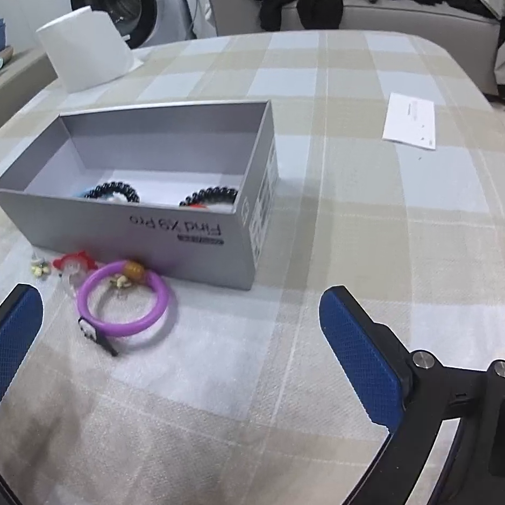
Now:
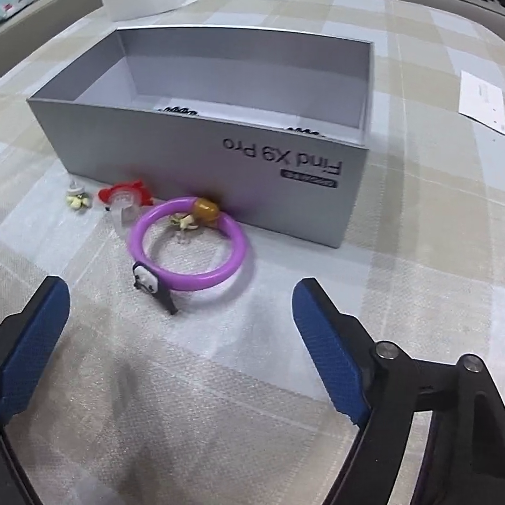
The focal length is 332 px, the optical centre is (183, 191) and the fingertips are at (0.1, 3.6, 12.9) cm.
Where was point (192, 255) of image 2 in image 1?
[129, 308]
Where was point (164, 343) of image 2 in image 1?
[109, 379]
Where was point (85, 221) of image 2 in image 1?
[46, 286]
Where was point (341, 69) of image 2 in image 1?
[247, 129]
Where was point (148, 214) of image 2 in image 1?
[90, 277]
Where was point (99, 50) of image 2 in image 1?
[45, 137]
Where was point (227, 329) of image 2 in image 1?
[157, 364]
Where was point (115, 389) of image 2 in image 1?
[73, 418]
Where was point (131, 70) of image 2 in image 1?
[77, 149]
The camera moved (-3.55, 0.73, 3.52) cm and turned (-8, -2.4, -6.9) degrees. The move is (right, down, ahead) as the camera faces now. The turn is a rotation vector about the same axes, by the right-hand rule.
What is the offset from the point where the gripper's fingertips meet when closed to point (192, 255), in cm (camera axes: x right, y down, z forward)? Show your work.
Same point in image 1: (129, 308)
Lens distortion: too large to triangulate
Estimated depth ≈ 16.2 cm
Right of the camera = (x - centre x) · depth / focal length = (192 - 183) · 16.2 / 332 = 0.4 cm
Down from the camera = (y - centre y) · depth / focal length = (255 - 191) · 16.2 / 332 = 3.1 cm
Offset = (right, down, depth) - fingertips = (0.4, 3.1, 16.2) - (0.1, 3.6, 12.9) = (0.3, -0.5, 3.3) cm
Between the fingers? no
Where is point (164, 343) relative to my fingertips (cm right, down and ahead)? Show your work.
Same point in image 1: (109, 379)
Lens distortion: too large to triangulate
Estimated depth ≈ 13.4 cm
Right of the camera ≈ -0.8 cm
Down from the camera ≈ 6.6 cm
Offset = (right, down, depth) - fingertips = (-0.8, 6.6, 13.4) - (0.1, 3.6, 12.9) = (-0.9, 3.0, 0.5) cm
Between the fingers? no
